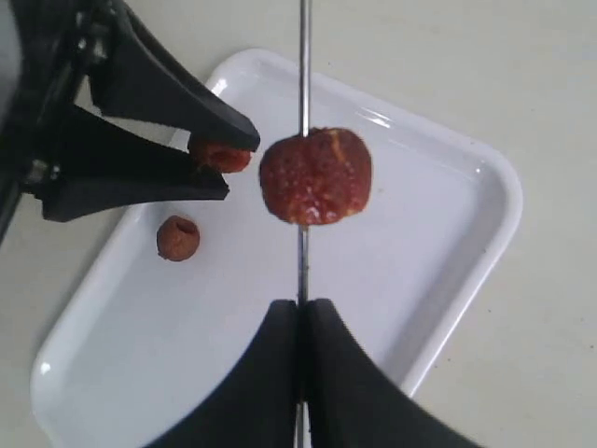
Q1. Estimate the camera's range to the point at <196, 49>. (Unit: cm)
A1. Close to 30.8 cm.

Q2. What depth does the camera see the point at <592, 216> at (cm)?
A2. I'd estimate 19.2 cm.

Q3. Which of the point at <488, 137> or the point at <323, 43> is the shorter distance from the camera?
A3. The point at <488, 137> is closer to the camera.

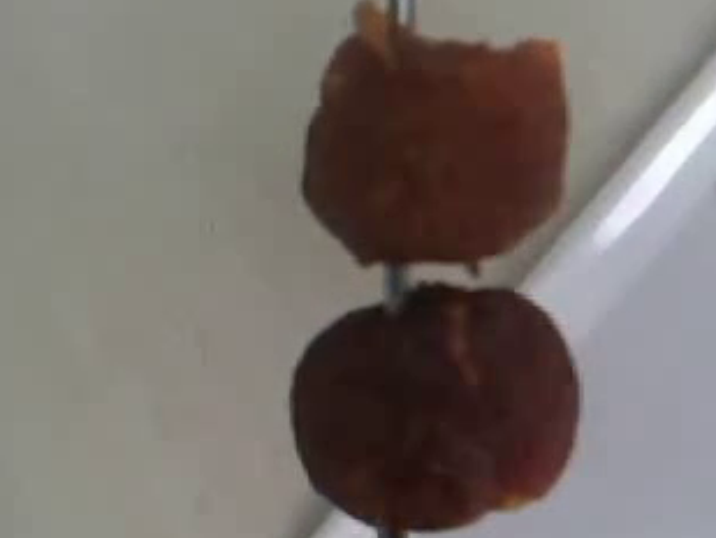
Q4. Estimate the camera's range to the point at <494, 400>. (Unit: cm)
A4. Close to 10.2 cm.

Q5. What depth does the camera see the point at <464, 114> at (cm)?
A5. I'd estimate 9.9 cm.

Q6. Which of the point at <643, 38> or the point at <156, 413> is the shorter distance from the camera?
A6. The point at <643, 38> is closer to the camera.

